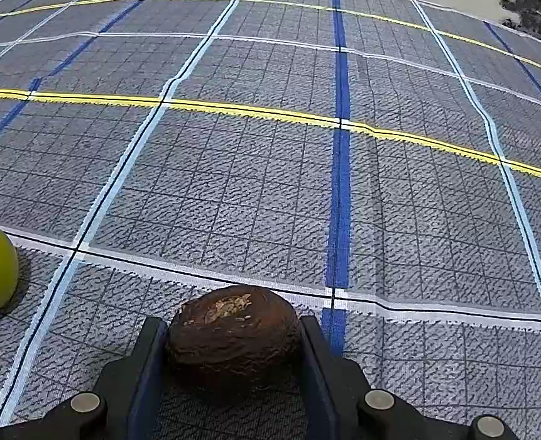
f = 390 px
(1) The surface at (x=511, y=376) nearer to the lens than the surface at (x=156, y=56)?
A) Yes
B) No
Solution: A) Yes
(2) Answer this for the image: the surface at (x=54, y=306) closer to the camera than the surface at (x=425, y=157)?
A) Yes
B) No
Solution: A) Yes
(3) Could you estimate how far the surface at (x=256, y=83) is from the camera?
A) 237 millimeters
B) 134 millimeters
Solution: A) 237 millimeters
